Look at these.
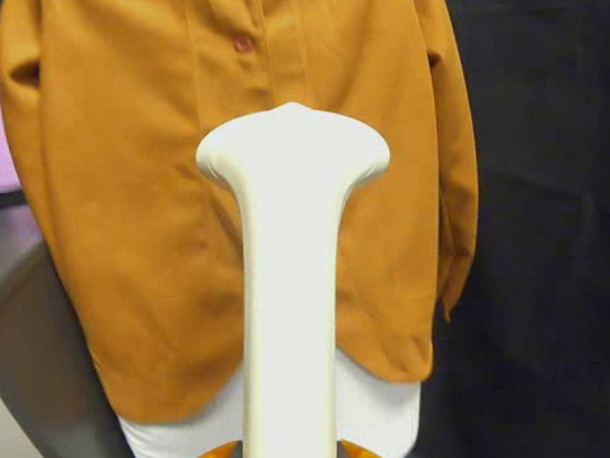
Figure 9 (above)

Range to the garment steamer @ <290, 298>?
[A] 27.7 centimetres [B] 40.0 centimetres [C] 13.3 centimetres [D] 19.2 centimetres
C
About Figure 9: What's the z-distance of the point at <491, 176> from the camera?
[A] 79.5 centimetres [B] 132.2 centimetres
A
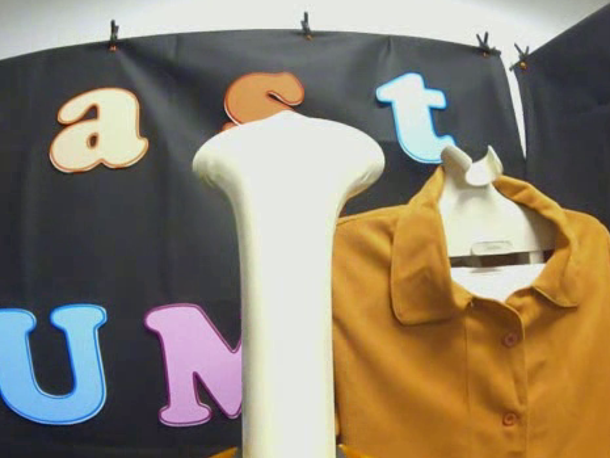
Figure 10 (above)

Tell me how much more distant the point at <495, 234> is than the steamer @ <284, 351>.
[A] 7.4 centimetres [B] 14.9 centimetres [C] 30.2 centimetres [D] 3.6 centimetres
C
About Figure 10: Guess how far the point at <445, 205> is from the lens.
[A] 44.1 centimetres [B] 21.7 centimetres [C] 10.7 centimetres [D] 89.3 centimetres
A
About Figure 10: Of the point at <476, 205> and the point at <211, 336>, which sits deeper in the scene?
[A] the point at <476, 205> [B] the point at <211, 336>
B
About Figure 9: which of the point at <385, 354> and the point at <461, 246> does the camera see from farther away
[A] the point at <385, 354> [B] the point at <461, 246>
B
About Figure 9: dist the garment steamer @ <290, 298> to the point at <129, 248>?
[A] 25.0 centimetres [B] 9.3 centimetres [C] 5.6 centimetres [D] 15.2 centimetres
A
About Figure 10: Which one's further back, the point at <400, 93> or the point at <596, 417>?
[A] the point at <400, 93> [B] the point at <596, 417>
A
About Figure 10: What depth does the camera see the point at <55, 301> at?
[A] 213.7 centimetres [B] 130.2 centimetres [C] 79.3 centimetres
C
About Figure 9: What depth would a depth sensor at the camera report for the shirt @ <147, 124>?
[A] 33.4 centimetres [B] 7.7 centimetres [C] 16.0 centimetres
A
